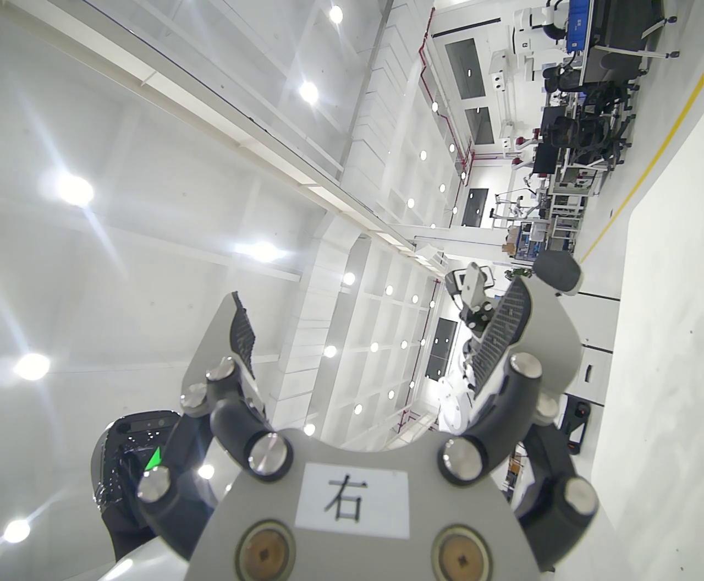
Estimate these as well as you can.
- Work out how far the point at <523, 191> is from the camera's viewpoint. Round it.
- 21 ft
- What is the depth value of the point at <368, 179>? Round it.
- 16 ft
- Given the point at <402, 378> and the point at <209, 144>, return the one farther from the camera.
- the point at <402, 378>
- Could you estimate how far the point at <205, 59> is from the camera? Round it.
- 10 ft
- Compare the depth of the point at <623, 98> and the point at <445, 51>. Which is farther?
- the point at <445, 51>
